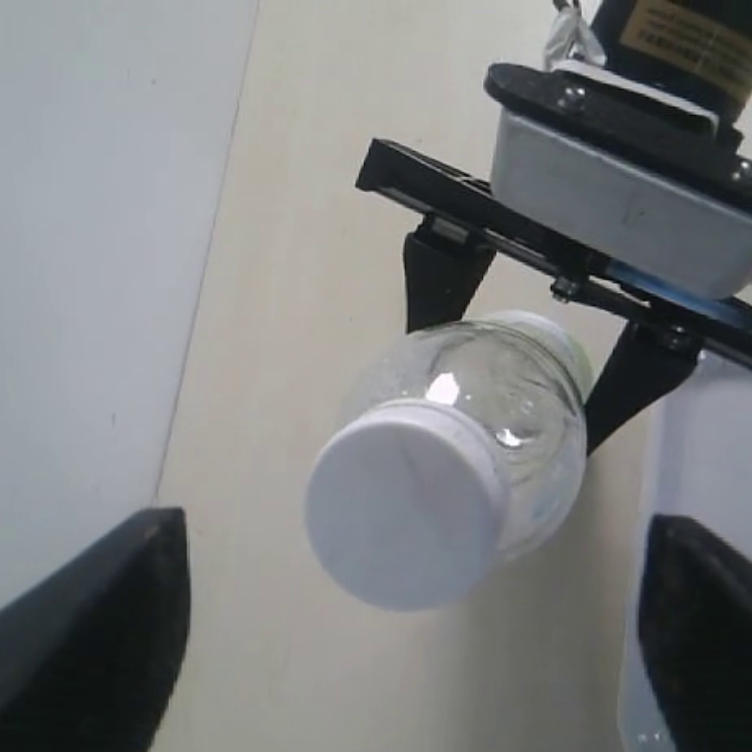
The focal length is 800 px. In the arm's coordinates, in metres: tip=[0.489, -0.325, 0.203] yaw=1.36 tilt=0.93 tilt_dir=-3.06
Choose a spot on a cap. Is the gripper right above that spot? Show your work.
Cap: pixel (403, 513)
Spot straight below the gripper: (640, 726)
Error right in the picture ≈ -0.012 m
Error up in the picture ≈ 0.016 m
Picture right, in the arm's axes = (cos(yaw), sin(yaw)) = (cos(1.36), sin(1.36)) = (0.209, 0.978)
Picture up, in the arm's axes = (-sin(yaw), cos(yaw)) = (-0.978, 0.209)
Move = error right × picture right + error up × picture up = -0.012 × (0.209, 0.978) + 0.016 × (-0.978, 0.209) = (-0.018, -0.008) m
Target = tip + move = (0.489, -0.325) + (-0.018, -0.008) = (0.471, -0.333) m
Distance to move = √((-0.018)² + (-0.008)²) = 0.01970 m
Lined up (within 0.02 m)? 0.01970 < 0.02, so yes
